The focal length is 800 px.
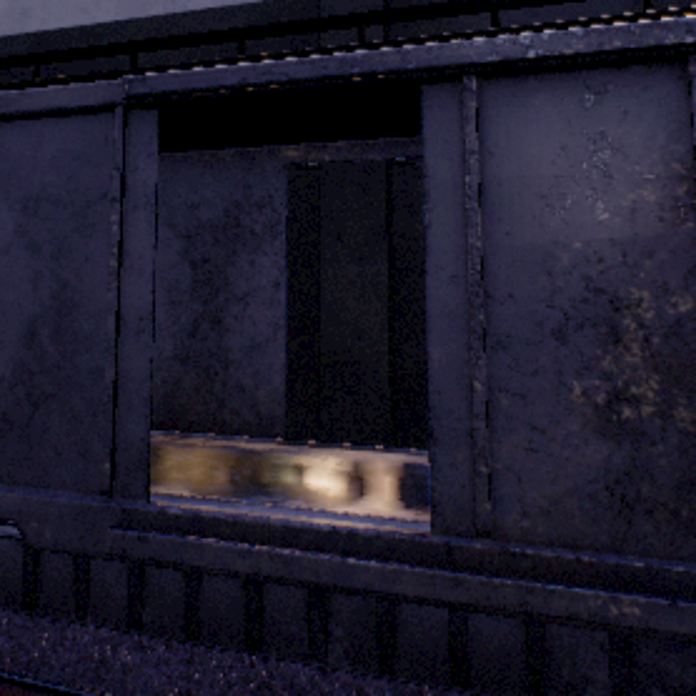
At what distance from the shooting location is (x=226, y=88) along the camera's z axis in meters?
5.48

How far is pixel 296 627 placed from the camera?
19.4ft

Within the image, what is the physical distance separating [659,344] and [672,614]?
1438 mm

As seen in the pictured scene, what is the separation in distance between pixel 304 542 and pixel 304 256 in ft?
19.1

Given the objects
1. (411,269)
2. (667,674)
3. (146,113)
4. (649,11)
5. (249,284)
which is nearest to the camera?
(649,11)

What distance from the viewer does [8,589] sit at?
6.53 m

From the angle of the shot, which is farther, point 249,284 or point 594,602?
point 249,284

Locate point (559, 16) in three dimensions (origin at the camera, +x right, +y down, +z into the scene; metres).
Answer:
(2.69, -4.21, 9.84)

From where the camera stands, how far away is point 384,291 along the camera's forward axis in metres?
10.4

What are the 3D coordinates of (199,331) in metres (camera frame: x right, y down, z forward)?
(-1.68, -0.22, 9.00)

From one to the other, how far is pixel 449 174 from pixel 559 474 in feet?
6.38

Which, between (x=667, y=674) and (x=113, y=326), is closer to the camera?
(x=667, y=674)

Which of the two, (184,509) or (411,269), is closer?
(184,509)

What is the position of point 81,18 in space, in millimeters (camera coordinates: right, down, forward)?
(-4251, -5203, 11659)

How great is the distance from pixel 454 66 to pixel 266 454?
4.37m

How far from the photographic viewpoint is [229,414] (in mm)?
8954

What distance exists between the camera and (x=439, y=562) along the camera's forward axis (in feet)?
17.8

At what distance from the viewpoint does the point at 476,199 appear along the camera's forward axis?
5.19m

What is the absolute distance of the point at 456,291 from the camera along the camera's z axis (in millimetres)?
5314

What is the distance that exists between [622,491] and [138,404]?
3.24 m

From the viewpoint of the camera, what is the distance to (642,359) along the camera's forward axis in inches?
199

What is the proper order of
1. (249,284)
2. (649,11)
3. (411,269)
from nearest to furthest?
(649,11), (249,284), (411,269)

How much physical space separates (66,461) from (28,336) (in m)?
1.00
